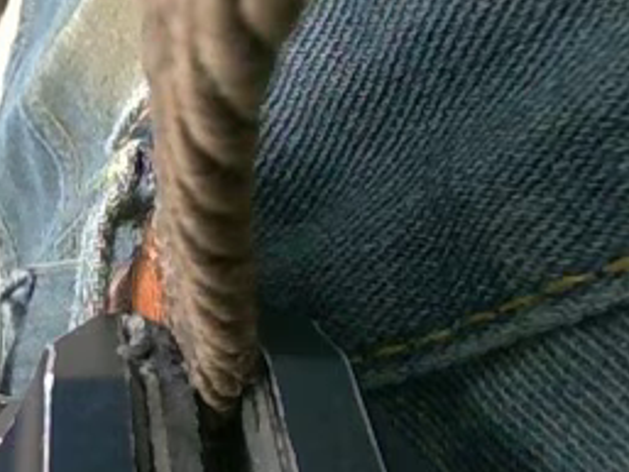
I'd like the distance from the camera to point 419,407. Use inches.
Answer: 3.8 in, roughly.
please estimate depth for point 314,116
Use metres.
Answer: Its depth is about 0.109 m.
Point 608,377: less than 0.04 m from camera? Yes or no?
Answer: No
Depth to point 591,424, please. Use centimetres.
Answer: Looks like 8.6 cm.
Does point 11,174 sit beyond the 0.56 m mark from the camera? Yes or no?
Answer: No
